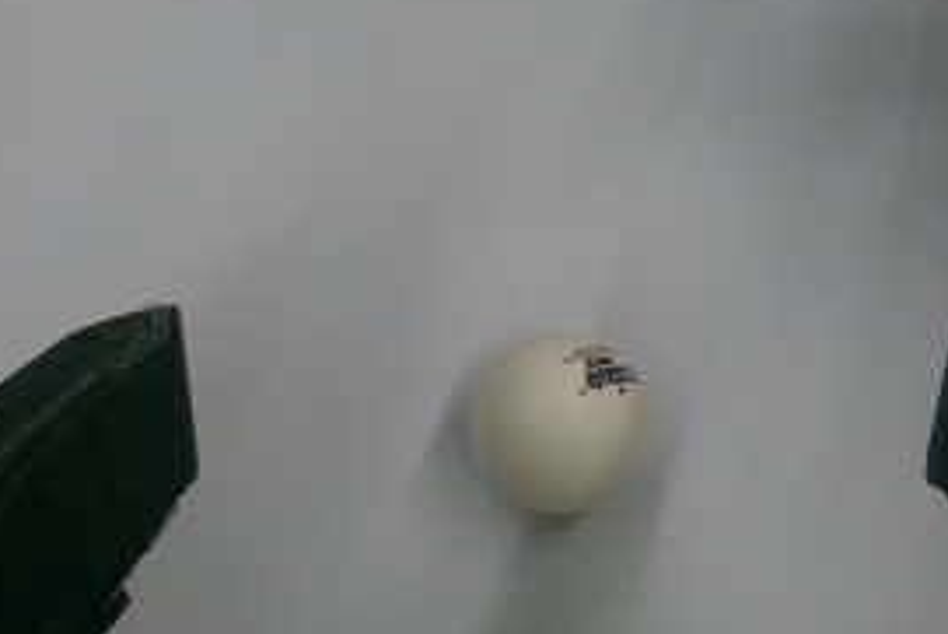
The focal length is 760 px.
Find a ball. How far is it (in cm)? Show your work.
Location: (557, 425)
Opposite edges: (494, 485), (621, 358)
Apparent span = sqrt((621 - 494)**2 + (485 - 358)**2) = 180 px
Physical span ~ 3.8 cm
Distance = focal length * physical span / apparent span = 760 * 3.8 / 180 = 16.0 cm
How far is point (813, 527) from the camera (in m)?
0.181
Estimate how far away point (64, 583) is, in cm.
6.2
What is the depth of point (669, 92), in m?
0.250
